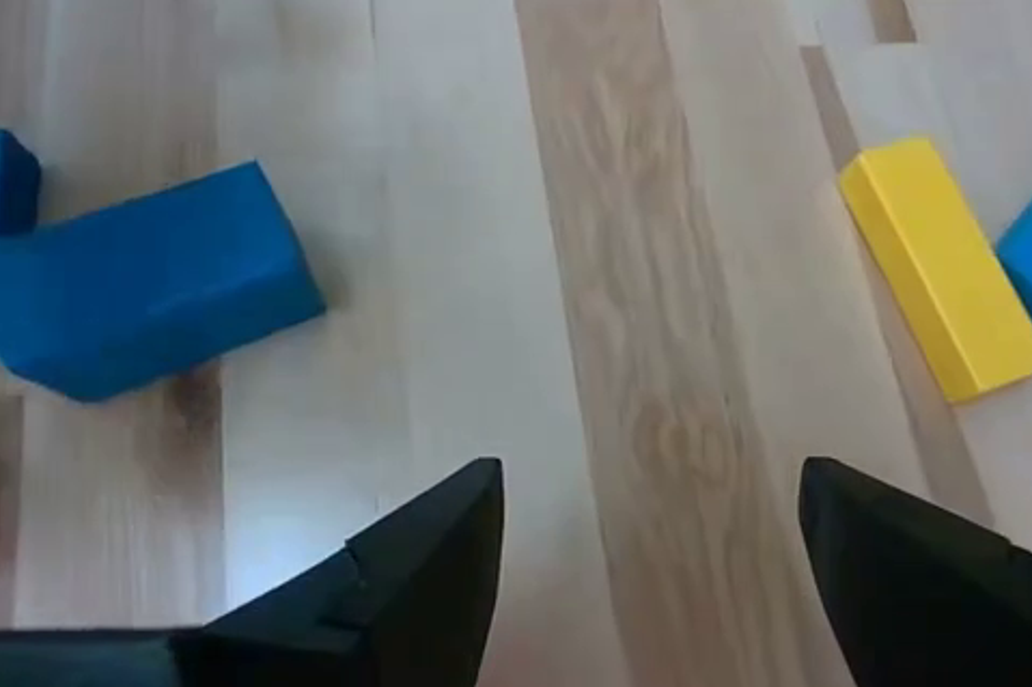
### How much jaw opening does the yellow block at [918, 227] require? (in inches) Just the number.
1.1

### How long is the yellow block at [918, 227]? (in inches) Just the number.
2.9

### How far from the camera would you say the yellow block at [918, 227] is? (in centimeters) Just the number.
19.2

